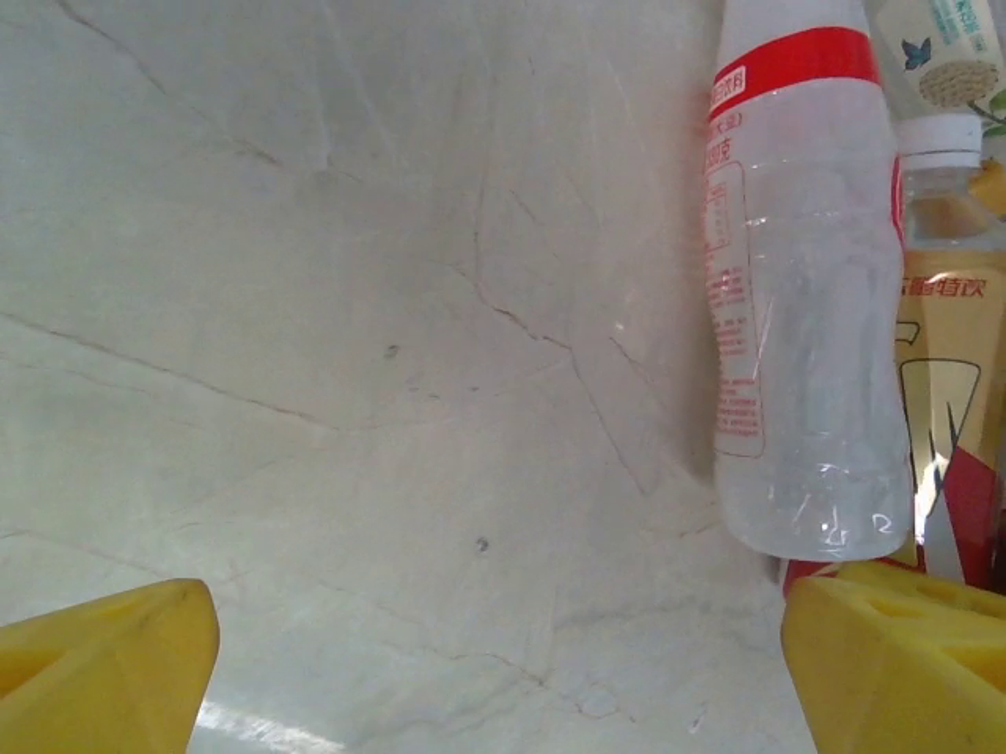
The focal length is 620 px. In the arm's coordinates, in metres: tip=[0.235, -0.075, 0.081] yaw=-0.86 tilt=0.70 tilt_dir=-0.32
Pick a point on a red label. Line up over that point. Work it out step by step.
Red label: pixel (829, 51)
Spot straight below the gripper: (336, 503)
Offset right in the image ≈ 0.121 m
Offset up in the image ≈ 0.112 m
Image right, in the arm's axes = (cos(yaw), sin(yaw)) = (cos(-0.86), sin(-0.86)) = (0.652, -0.758)
Image up, in the arm's axes = (-sin(yaw), cos(yaw)) = (0.758, 0.652)
Move = offset right × image right + offset up × image up = 0.121 × (0.652, -0.758) + 0.112 × (0.758, 0.652) = (0.164, -0.019) m
Goal = tip + move = (0.235, -0.075) + (0.164, -0.019) = (0.399, -0.094) m
Distance to move = √(0.164² + (-0.019)²) = 0.165 m
Lined up to begin with (within 0.02 m)? 0.165 ≥ 0.02, so no
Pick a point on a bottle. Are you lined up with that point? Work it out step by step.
Bottle: pixel (802, 215)
Spot straight below the gripper: (336, 503)
Offset right in the image ≈ 0.113 m
Offset up in the image ≈ 0.069 m
Image right, in the arm's axes = (cos(yaw), sin(yaw)) = (cos(-0.86), sin(-0.86)) = (0.652, -0.758)
Image up, in the arm's axes = (-sin(yaw), cos(yaw)) = (0.758, 0.652)
Move = offset right × image right + offset up × image up = 0.113 × (0.652, -0.758) + 0.069 × (0.758, 0.652) = (0.126, -0.041) m
Goal = tip + move = (0.235, -0.075) + (0.126, -0.041) = (0.361, -0.116) m
Distance to move = √(0.126² + (-0.041)²) = 0.133 m
Lined up (within 0.02 m)? 0.133 ≥ 0.02, so no
